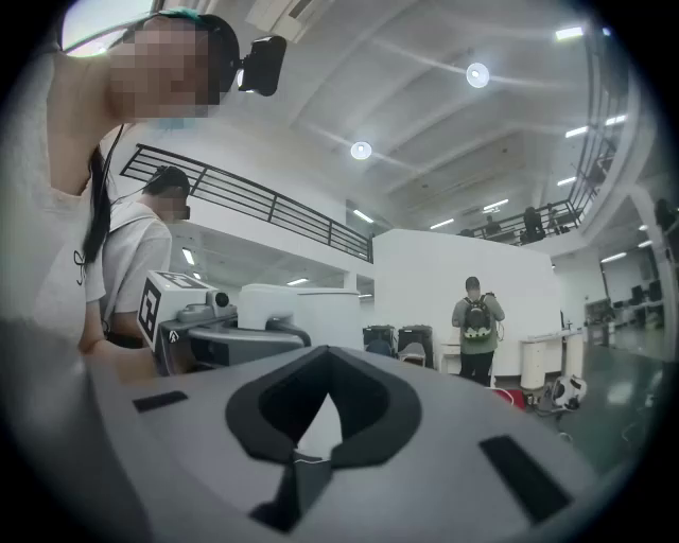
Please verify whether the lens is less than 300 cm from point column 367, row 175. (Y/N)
N.
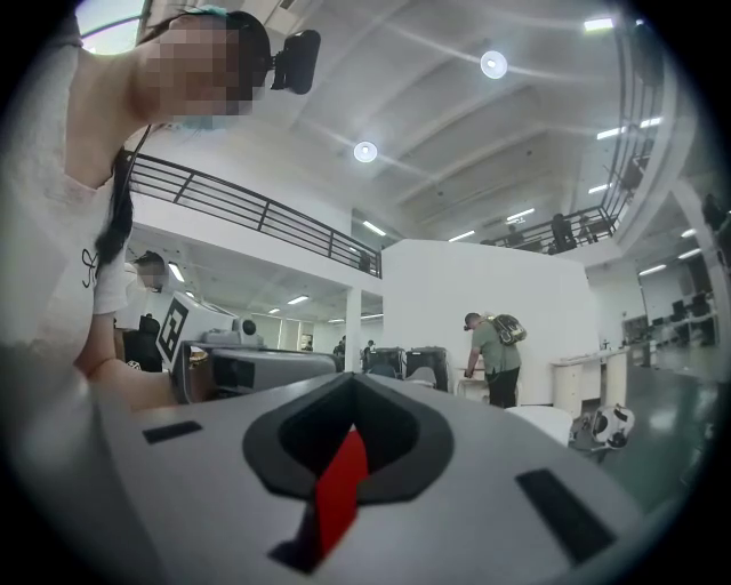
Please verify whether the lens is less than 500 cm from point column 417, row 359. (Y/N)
Y.
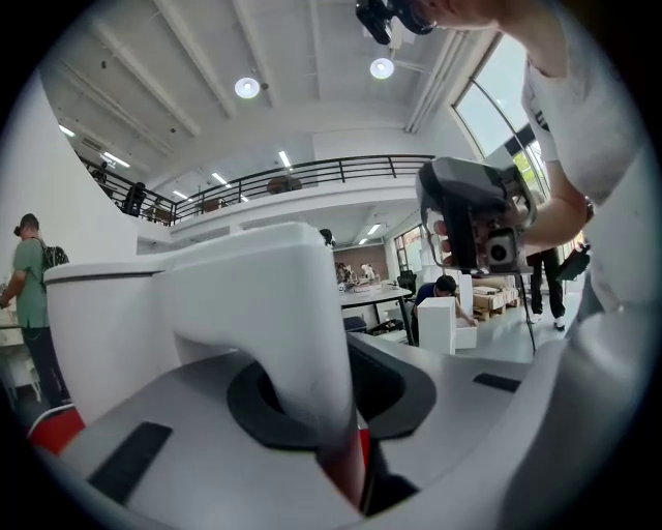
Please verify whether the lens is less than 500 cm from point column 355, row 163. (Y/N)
Y.
